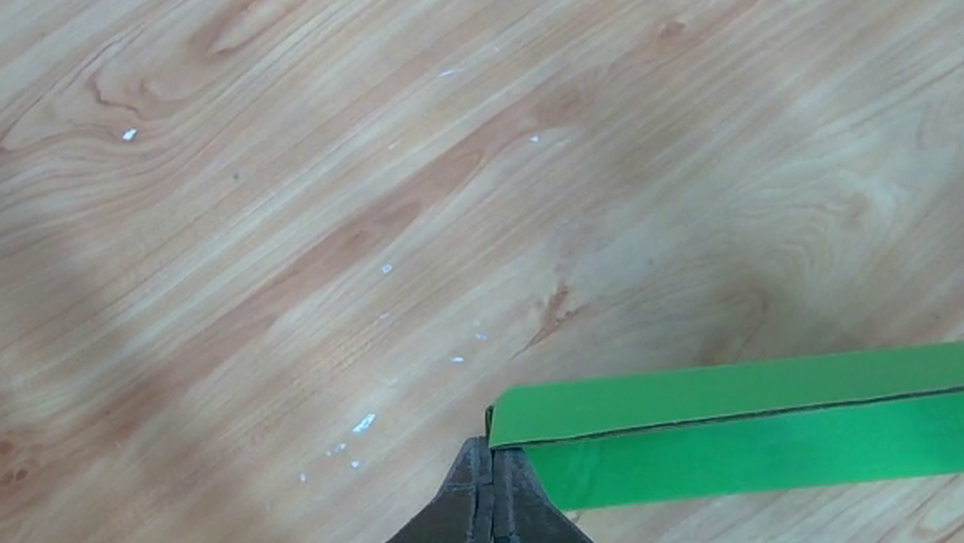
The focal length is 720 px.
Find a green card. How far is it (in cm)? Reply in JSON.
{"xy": [771, 410], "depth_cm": 13.2}
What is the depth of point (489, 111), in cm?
25.3
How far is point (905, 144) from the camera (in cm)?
24.6
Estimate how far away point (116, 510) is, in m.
0.239
